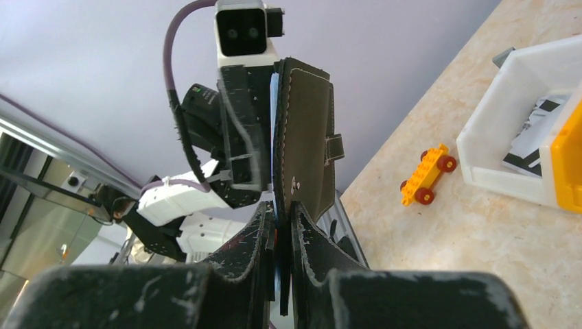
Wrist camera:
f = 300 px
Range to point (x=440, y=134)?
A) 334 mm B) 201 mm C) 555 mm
C
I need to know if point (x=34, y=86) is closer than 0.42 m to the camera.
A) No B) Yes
A
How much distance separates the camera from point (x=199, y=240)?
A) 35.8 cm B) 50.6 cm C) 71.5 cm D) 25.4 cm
B
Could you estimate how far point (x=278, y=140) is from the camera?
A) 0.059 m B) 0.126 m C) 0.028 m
B
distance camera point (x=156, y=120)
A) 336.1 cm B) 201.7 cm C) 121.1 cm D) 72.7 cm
D
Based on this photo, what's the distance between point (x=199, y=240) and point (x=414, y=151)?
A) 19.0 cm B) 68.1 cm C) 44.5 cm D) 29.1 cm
C
